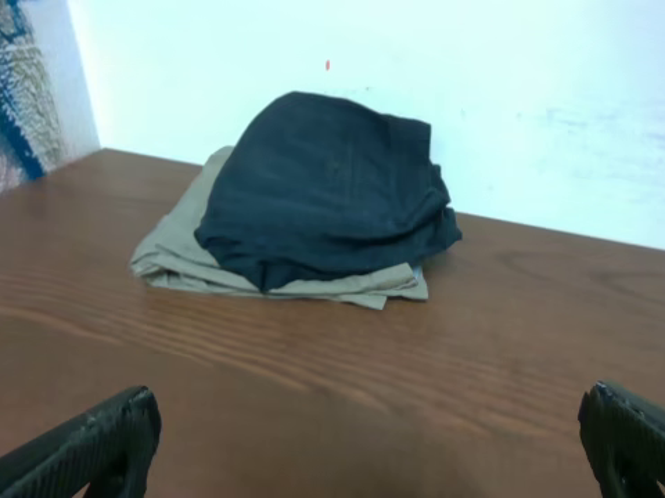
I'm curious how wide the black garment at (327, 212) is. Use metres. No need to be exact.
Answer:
0.25
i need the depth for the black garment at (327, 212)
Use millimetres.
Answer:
425
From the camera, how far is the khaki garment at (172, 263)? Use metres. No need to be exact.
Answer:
0.41
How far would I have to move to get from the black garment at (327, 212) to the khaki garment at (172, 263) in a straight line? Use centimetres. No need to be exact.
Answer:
15
